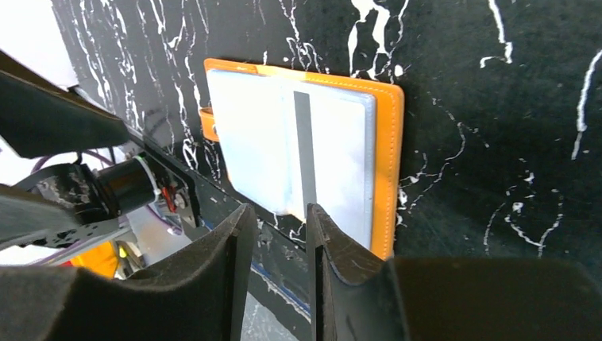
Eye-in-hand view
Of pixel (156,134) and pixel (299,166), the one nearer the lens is pixel (299,166).
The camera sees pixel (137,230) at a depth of 0.699 metres.
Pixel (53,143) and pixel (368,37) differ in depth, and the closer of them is pixel (368,37).
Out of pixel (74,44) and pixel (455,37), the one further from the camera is pixel (74,44).
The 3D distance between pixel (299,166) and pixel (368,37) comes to 0.087 metres.
